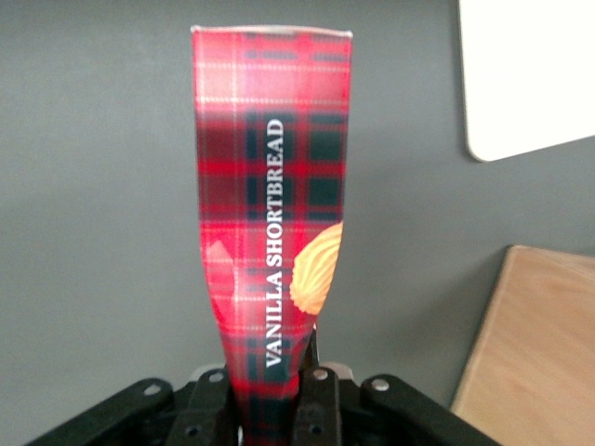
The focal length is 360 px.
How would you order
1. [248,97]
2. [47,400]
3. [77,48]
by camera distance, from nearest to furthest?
[248,97]
[77,48]
[47,400]

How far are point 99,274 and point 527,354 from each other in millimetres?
607

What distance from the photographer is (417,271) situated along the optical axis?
56.1 centimetres

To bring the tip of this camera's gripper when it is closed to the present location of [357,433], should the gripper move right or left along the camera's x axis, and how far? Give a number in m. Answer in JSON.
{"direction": "right", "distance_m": 0.029}

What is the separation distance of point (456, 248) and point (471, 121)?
19.1 centimetres

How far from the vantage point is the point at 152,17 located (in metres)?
0.408

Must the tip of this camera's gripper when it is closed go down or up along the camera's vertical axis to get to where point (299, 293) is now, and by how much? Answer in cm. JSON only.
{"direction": "up", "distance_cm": 3.4}

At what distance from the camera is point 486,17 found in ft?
1.512

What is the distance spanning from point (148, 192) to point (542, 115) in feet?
1.823

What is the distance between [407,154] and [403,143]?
17 mm

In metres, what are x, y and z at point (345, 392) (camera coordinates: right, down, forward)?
(0.014, 0.052, 0.114)

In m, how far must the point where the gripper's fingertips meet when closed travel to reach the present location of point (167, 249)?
0.367

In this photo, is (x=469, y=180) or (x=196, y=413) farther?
(x=469, y=180)

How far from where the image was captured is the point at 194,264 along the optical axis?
0.501 meters

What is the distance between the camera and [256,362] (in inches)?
4.14

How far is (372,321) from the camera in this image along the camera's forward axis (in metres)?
0.575

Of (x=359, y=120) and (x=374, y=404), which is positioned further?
(x=359, y=120)

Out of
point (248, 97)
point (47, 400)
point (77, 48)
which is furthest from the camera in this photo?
point (47, 400)

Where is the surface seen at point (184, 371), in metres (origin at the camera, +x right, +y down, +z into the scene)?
(-0.177, 0.219, 0.549)

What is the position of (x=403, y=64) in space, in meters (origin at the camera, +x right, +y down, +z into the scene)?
(0.133, -0.212, 0.465)

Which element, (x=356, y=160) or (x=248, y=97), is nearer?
(x=248, y=97)

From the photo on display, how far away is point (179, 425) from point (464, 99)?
0.527 meters

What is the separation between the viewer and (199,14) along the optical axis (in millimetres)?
414

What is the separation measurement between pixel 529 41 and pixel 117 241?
610 millimetres

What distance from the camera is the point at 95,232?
0.468 metres

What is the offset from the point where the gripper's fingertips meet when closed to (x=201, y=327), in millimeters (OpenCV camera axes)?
(-134, 95, 368)

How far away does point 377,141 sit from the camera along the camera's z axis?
0.490m
